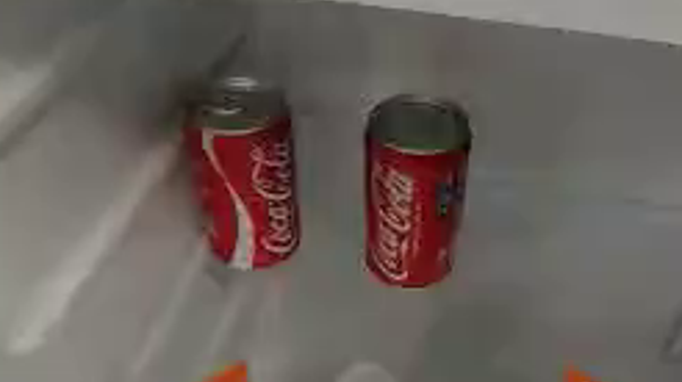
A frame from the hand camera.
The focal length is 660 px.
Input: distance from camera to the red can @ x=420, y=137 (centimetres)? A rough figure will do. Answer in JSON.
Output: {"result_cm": 35}
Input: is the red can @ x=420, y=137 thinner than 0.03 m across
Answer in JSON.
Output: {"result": false}
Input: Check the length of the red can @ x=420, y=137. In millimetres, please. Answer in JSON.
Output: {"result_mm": 110}
